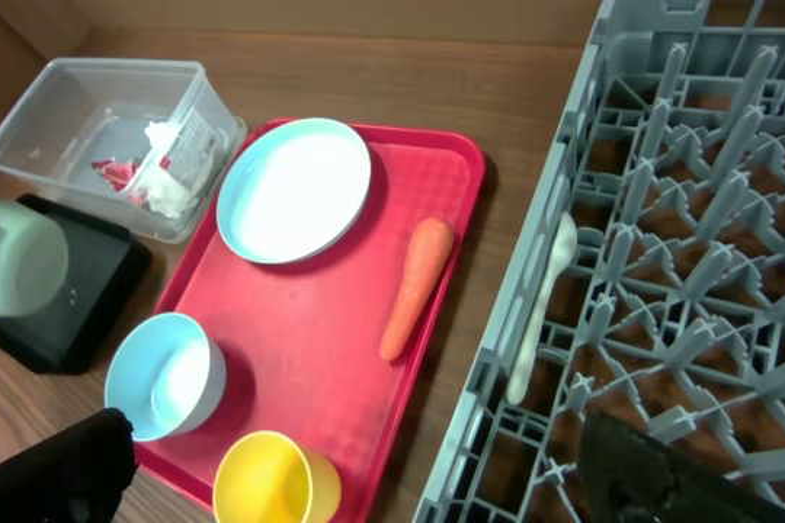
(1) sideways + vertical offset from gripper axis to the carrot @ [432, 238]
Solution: 6.5 centimeters right, 8.1 centimeters down.
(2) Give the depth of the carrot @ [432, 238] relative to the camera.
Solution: Around 40.7 centimeters.
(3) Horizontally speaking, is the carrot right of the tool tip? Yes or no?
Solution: Yes.
